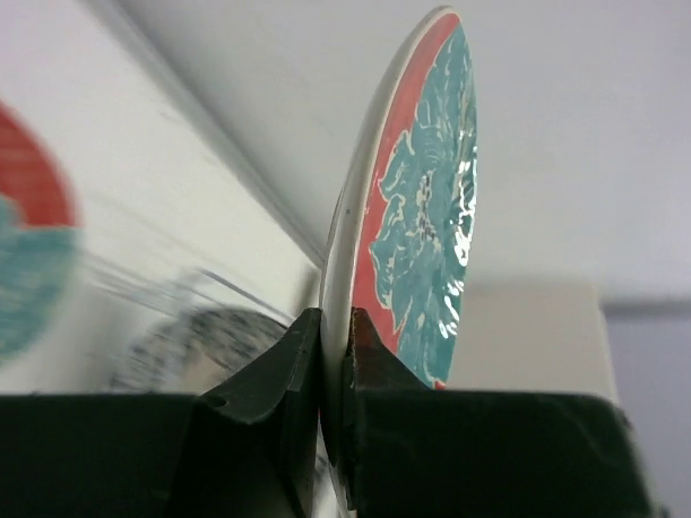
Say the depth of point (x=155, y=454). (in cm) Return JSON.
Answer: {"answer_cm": 3.2}
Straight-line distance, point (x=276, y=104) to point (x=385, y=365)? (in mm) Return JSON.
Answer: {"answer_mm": 564}
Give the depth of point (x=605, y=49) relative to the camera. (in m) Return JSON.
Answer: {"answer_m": 0.477}
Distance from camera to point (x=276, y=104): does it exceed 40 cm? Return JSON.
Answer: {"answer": true}
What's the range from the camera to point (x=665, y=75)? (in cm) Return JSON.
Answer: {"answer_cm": 49.9}
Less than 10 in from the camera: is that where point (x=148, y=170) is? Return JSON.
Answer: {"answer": false}
